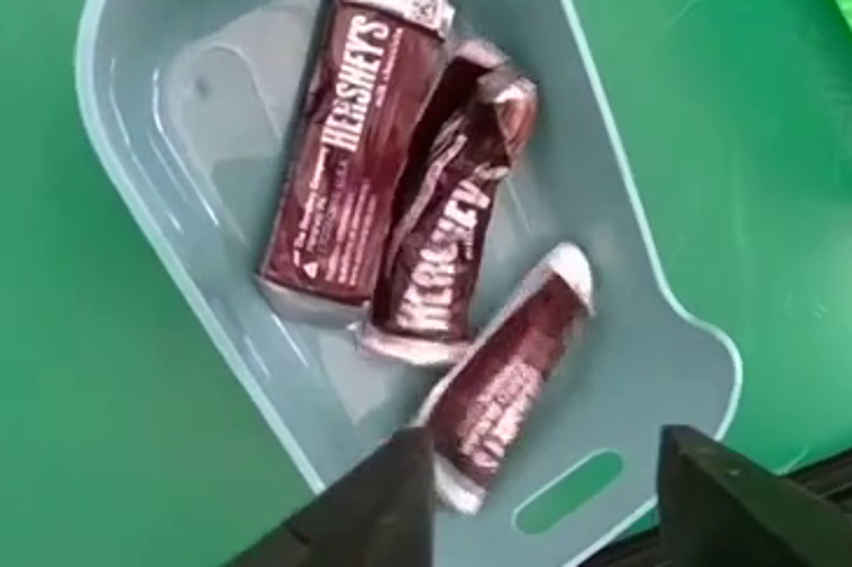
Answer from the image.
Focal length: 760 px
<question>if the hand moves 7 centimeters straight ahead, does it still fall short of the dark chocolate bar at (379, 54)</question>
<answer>yep</answer>
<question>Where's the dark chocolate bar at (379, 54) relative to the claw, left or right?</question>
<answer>Pretty sure it's left.</answer>
